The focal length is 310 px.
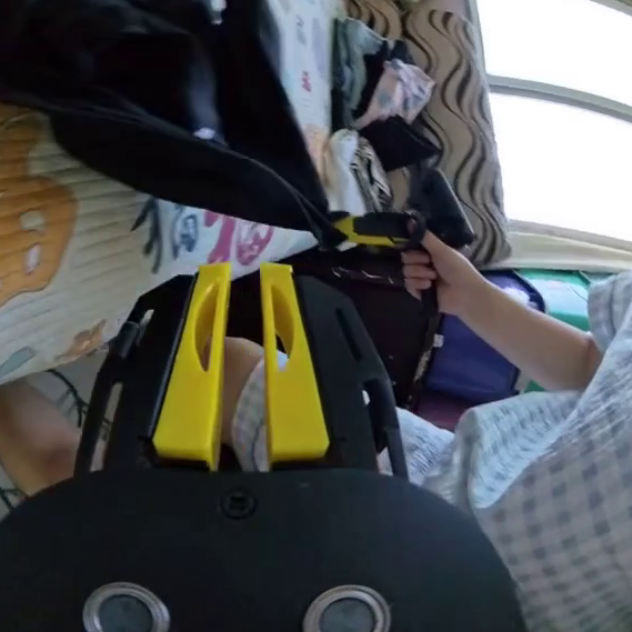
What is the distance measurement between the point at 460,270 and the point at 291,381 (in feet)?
1.200

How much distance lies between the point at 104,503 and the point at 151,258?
0.745 feet

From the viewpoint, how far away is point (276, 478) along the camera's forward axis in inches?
2.21

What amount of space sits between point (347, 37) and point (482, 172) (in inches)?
26.31

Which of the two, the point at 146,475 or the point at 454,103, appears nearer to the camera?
the point at 146,475

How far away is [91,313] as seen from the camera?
7.41 inches

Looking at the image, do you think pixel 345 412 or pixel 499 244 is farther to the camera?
pixel 499 244

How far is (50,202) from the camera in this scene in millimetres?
132

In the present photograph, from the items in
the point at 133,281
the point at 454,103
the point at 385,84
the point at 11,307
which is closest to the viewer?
the point at 11,307

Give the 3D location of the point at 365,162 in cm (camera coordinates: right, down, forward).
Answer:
(14.6, -39.3, 76.1)

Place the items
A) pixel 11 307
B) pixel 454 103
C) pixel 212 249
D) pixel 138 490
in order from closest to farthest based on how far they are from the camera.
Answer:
pixel 138 490, pixel 11 307, pixel 212 249, pixel 454 103

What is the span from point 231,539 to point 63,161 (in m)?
0.209

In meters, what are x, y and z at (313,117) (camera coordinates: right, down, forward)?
(0.011, -0.406, 0.564)

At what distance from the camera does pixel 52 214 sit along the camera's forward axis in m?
0.136

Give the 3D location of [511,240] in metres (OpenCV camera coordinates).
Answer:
(0.859, -0.281, 1.212)

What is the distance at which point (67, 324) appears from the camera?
0.558ft

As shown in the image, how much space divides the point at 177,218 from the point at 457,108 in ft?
3.701

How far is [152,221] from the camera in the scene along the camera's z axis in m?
0.220

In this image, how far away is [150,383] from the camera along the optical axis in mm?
71

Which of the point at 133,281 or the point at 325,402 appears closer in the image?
the point at 325,402

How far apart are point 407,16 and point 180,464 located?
1.406 m

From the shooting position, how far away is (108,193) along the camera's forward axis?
171mm

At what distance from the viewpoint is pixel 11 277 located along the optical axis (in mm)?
121
